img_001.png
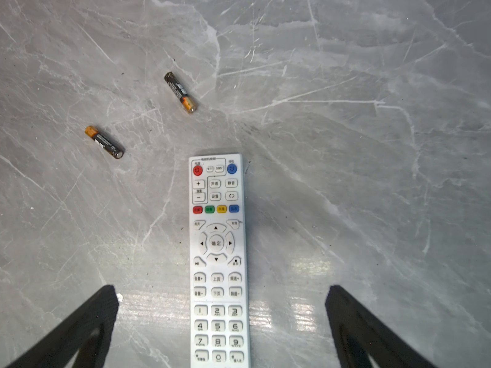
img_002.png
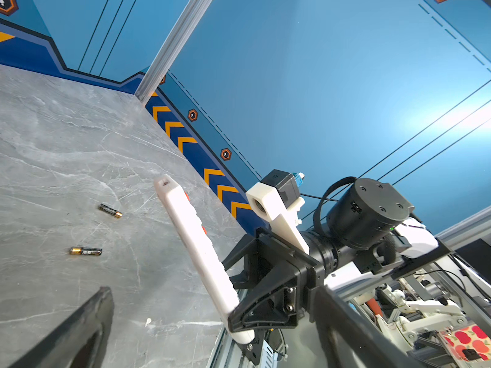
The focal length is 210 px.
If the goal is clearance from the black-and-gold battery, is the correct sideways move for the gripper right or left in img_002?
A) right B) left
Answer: A
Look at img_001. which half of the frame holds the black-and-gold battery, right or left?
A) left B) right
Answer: A
